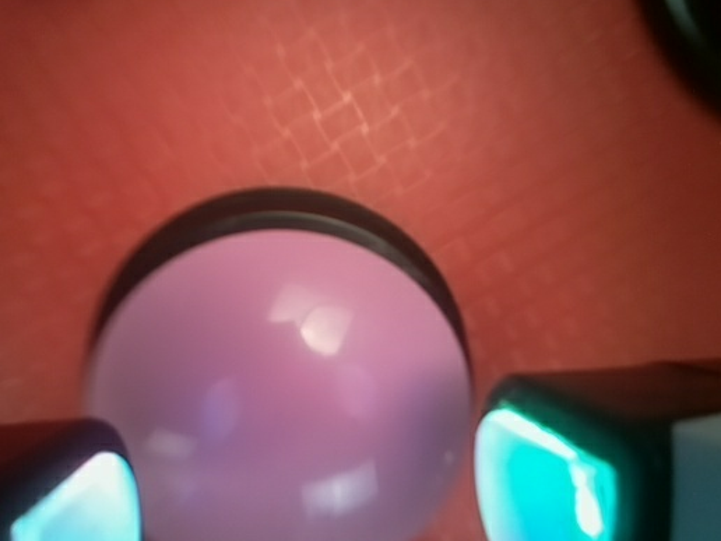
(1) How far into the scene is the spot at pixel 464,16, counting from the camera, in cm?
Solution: roughly 11 centimetres
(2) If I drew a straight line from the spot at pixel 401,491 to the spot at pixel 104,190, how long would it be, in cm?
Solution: roughly 9 centimetres
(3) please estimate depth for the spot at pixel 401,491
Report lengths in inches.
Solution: roughly 3 inches
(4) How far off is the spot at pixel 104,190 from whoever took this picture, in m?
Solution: roughly 0.10 metres
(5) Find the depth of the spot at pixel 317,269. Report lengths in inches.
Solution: roughly 3 inches
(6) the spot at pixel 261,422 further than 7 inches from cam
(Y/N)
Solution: N
